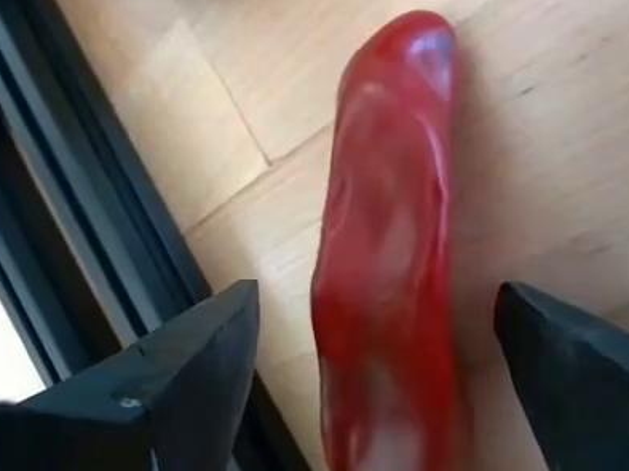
If the red chili pepper at (x=382, y=281) rolls and bumps the black frame rail at (x=104, y=299), does the black frame rail at (x=104, y=299) get pushed right or left as the camera sees it?
left
If the arm carries something sideways from the red chili pepper at (x=382, y=281) to the black frame rail at (x=104, y=299), which direction does it move across the picture, left or right?
left
With only the camera's flash as light, would the red chili pepper at (x=382, y=281) receive less flash light than the black frame rail at (x=104, y=299)?
no
Of the red chili pepper at (x=382, y=281) and the black frame rail at (x=104, y=299), is the black frame rail at (x=104, y=299) the one that isn't nearer the camera?
yes
